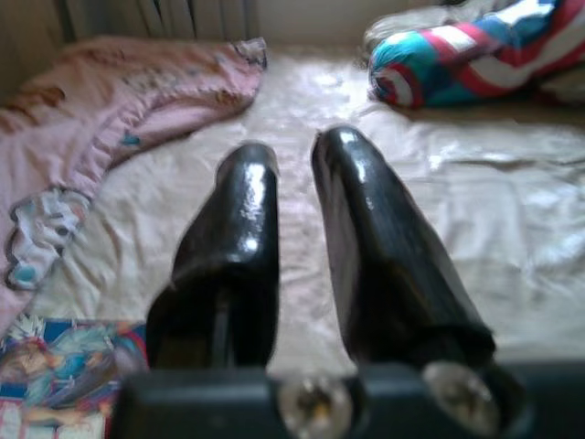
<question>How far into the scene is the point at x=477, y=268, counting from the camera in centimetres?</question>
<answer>57.4</answer>
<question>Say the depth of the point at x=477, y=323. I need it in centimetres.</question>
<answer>7.2</answer>
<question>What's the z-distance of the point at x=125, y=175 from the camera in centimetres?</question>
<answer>72.9</answer>
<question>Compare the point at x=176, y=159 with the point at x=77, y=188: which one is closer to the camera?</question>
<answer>point at x=77, y=188</answer>
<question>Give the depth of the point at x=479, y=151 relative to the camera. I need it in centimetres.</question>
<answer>87.3</answer>
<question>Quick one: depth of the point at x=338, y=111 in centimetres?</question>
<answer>101.9</answer>
